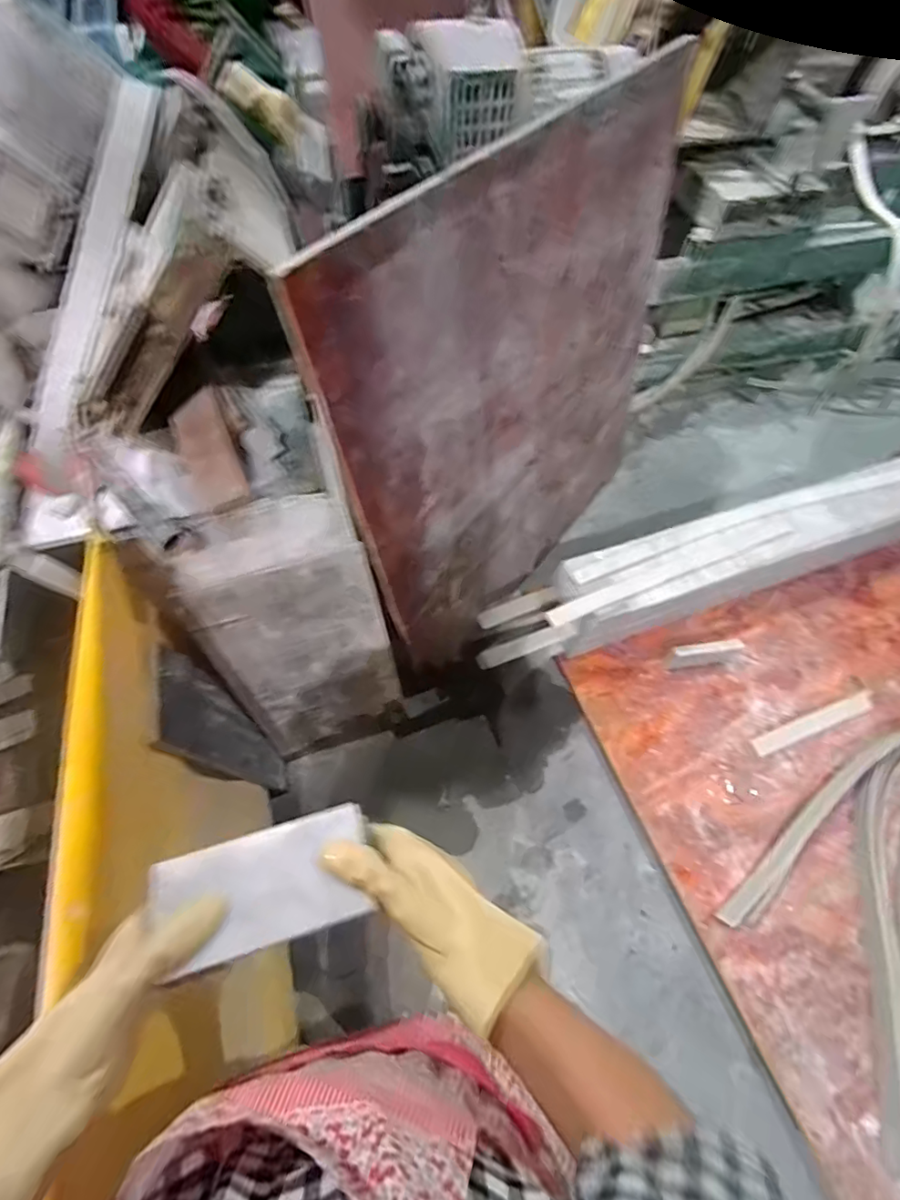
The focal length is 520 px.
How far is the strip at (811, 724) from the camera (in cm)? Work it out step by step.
Edges: (753, 750), (872, 698)
True span ~ 29.2 cm
Span in the image = sqrt((872 - 753)**2 + (750 - 698)**2) = 130 px
Distance from the camera = focal length * true span / span in the image = 520 * 29.2 / 130 = 116.8 cm
